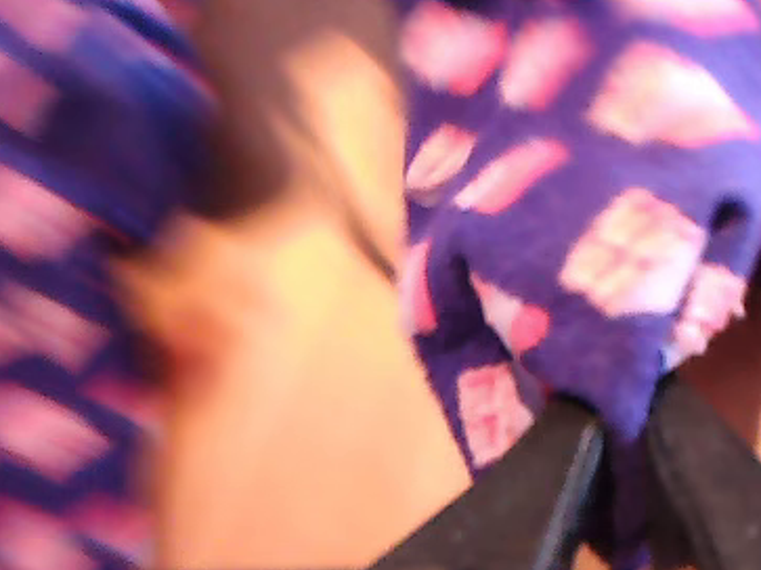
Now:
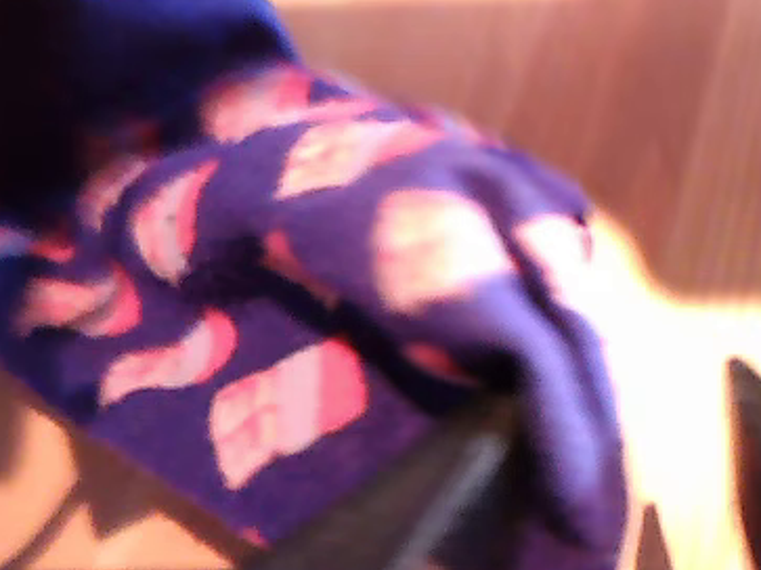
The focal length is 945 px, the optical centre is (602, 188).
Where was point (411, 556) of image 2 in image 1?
on the gripper
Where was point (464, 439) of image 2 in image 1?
on the gripper
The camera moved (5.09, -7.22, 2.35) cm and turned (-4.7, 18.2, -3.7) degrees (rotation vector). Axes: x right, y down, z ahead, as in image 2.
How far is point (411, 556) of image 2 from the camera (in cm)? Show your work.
Match in image 1: it moves with the camera, so can't triangulate
Depth ≈ 8.3 cm
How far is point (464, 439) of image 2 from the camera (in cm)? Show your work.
Match in image 1: it moves with the camera, so can't triangulate
Depth ≈ 10.6 cm
